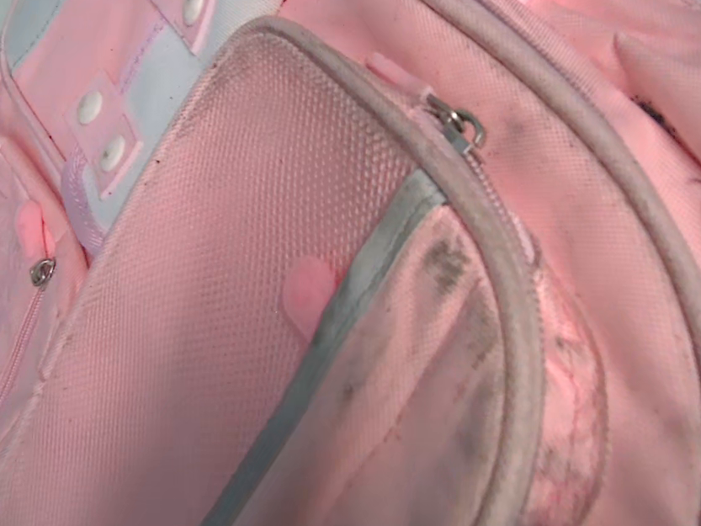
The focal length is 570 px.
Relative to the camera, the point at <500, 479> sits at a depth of 8.7 cm.
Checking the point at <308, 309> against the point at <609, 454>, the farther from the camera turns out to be the point at <308, 309>.
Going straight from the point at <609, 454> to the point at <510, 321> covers 3.2 cm.
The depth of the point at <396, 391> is 10.2 cm.
